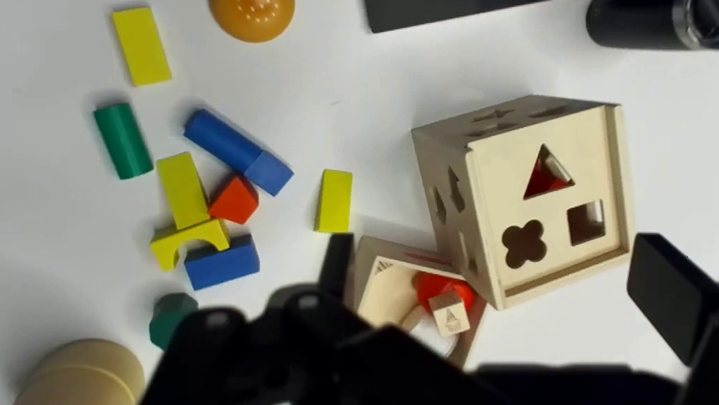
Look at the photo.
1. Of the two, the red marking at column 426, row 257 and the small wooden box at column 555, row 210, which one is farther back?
The red marking.
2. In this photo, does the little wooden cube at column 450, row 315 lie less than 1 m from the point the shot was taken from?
Yes.
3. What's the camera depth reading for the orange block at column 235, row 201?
0.464 m.
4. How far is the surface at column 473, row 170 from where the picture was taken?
0.404 m.
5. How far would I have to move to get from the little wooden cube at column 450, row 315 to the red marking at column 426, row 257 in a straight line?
0.063 m.
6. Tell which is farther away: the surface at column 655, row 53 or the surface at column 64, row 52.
The surface at column 655, row 53.
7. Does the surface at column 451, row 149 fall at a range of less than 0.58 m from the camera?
Yes.
